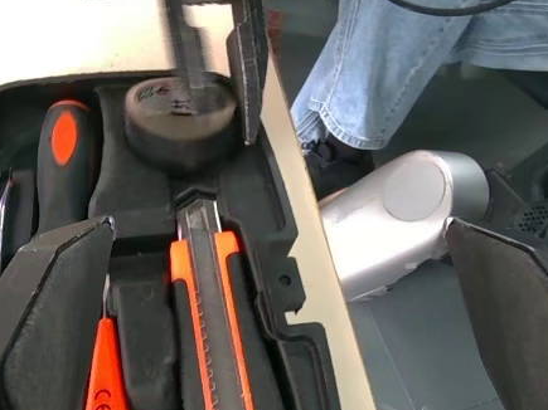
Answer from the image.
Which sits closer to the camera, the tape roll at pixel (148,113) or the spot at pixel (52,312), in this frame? The spot at pixel (52,312).
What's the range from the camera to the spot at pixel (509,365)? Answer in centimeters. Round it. Approximately 8 cm.
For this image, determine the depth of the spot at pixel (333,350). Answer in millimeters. Approximately 209 mm.
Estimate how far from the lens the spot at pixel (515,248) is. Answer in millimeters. Approximately 83 mm.
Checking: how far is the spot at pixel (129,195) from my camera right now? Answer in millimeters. Approximately 214 mm.
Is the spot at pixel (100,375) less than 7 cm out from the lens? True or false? False.
